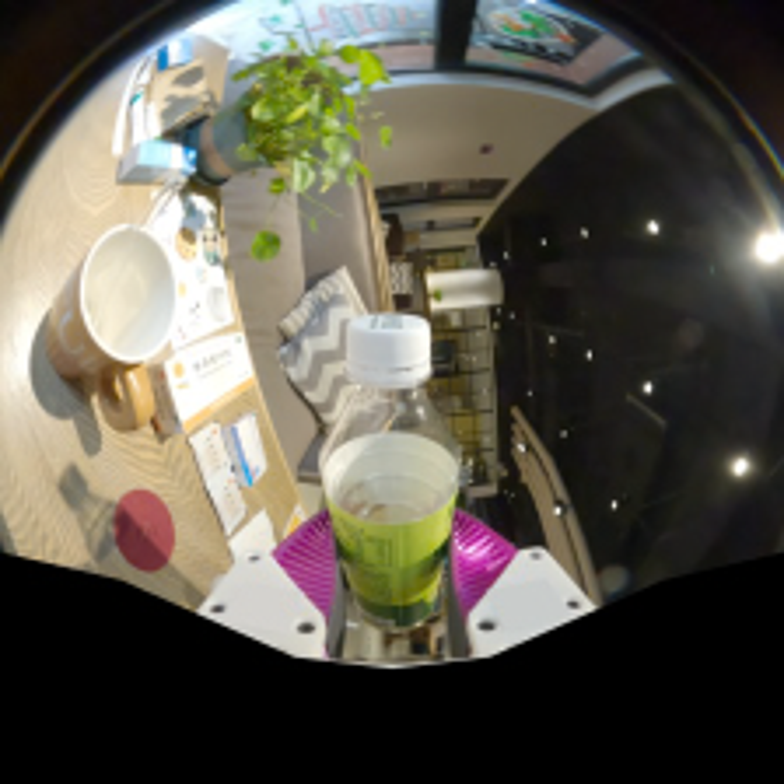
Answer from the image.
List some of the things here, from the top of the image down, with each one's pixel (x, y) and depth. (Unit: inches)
1. gray sofa: [344, 239], 47.9 in
2. white cylindrical lamp: [446, 288], 193.9 in
3. chevron pillow: [313, 358], 42.9 in
4. blue and white box: [243, 442], 15.4 in
5. white paper card: [208, 446], 13.3 in
6. white paper card: [222, 488], 13.8 in

